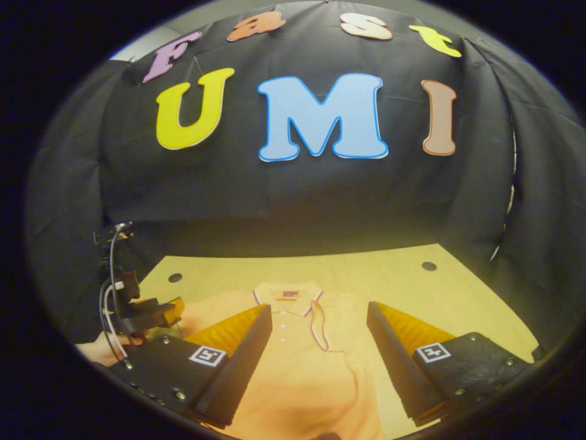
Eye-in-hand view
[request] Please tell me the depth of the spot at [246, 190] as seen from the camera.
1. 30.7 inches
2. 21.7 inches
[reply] 2
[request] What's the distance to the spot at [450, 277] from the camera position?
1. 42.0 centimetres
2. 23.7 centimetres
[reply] 1
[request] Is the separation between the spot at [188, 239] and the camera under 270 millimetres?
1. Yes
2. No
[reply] 2
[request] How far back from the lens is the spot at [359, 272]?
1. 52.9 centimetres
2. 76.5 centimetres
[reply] 1
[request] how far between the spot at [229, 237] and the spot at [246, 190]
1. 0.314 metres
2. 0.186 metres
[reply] 2
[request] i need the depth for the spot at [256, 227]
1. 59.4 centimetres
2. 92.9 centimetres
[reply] 1
